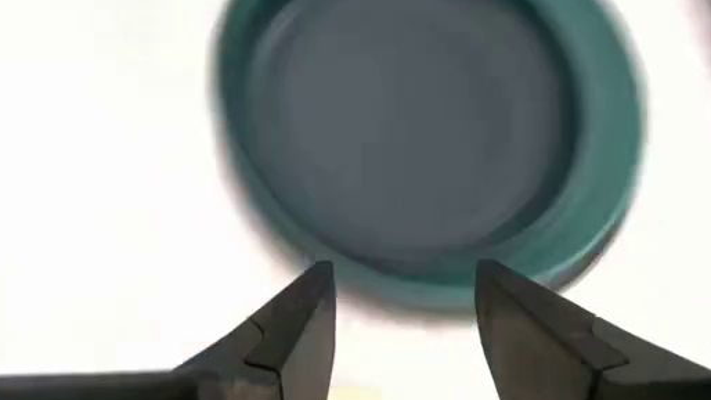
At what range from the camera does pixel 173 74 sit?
0.284 metres

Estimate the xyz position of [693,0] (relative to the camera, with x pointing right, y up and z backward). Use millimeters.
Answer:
(271, 160, -359)

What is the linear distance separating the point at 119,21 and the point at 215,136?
0.332ft

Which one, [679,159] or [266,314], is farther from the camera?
[679,159]

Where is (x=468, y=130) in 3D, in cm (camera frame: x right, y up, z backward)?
(6.8, 4.1, -27.0)

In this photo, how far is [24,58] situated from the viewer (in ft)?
0.901

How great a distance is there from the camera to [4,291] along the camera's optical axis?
9.26 inches

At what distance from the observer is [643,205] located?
29.9 centimetres

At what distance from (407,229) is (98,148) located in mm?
186

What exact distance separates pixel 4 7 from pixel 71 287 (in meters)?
0.184

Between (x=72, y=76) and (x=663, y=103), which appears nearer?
(x=72, y=76)

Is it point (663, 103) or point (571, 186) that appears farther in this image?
point (663, 103)

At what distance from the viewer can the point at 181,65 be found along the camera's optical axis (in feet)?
0.939

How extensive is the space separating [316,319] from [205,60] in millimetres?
254

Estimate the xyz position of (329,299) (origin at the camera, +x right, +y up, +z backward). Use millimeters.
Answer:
(-5, -20, -90)

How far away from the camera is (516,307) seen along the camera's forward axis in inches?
3.17

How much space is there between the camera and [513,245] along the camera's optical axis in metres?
0.237

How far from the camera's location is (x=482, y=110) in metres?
0.272

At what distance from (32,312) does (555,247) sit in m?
0.276

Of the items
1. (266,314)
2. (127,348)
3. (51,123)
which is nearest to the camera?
(266,314)

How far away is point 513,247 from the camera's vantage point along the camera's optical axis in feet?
0.775

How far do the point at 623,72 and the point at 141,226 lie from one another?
30.3 cm

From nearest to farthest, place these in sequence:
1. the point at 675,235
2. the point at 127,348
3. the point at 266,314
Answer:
1. the point at 266,314
2. the point at 127,348
3. the point at 675,235
